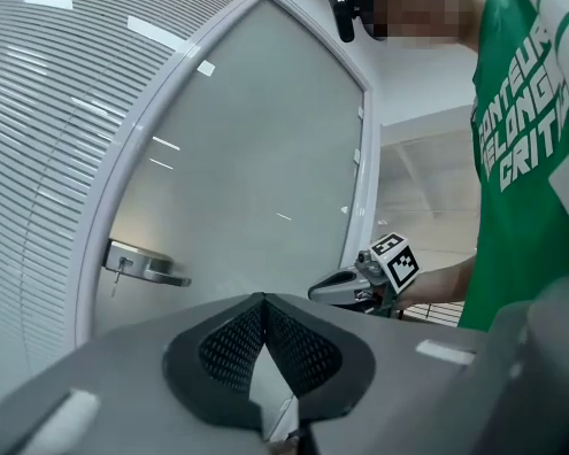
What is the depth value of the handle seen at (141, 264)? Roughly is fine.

34 centimetres

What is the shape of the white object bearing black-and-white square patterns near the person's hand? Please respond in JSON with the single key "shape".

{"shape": "cube"}

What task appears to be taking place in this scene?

A person appears to be operating a hand-held gripper device near a door with a frosted panel, although the exact goal is unclear.

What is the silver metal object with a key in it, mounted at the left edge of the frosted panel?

It is a door handle with a lock.

